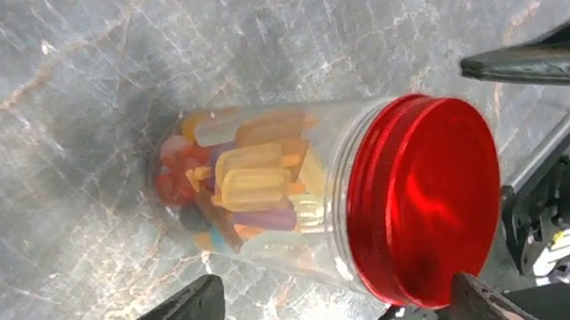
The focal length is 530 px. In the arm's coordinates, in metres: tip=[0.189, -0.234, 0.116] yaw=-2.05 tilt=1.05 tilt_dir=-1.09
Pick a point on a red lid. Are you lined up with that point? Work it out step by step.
Red lid: at (425, 175)
Spot straight below the gripper: (157, 246)
Offset right in the picture ≈ 0.018 m
Offset up in the picture ≈ 0.030 m
Picture right, in the arm's axes = (cos(yaw), sin(yaw)) = (cos(-2.05), sin(-2.05)) = (-0.461, -0.887)
Picture up, in the arm's axes = (-sin(yaw), cos(yaw)) = (0.887, -0.461)
Move = offset right · picture right + offset up · picture up = 0.018 · (-0.461, -0.887) + 0.030 · (0.887, -0.461) = (0.018, -0.030) m
New position = tip + move = (0.189, -0.234) + (0.018, -0.030) = (0.207, -0.264) m
Length of the move = √(0.018² + (-0.030)²) = 0.035 m
Lined up (within 0.02 m)? 0.035 ≥ 0.02, so no
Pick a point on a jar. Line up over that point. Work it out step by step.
Jar: at (334, 191)
Spot straight below the gripper: (157, 246)
Offset right in the picture ≈ 0.000 m
Offset up in the picture ≈ 0.026 m
Picture right, in the arm's axes = (cos(yaw), sin(yaw)) = (cos(-2.05), sin(-2.05)) = (-0.461, -0.887)
Picture up, in the arm's axes = (-sin(yaw), cos(yaw)) = (0.887, -0.461)
Move = offset right · picture right + offset up · picture up = 0.000 · (-0.461, -0.887) + 0.026 · (0.887, -0.461) = (0.023, -0.012) m
New position = tip + move = (0.189, -0.234) + (0.023, -0.012) = (0.212, -0.246) m
Length of the move = √(0.023² + (-0.012)²) = 0.026 m
Lined up already (within 0.02 m)? 0.026 ≥ 0.02, so no
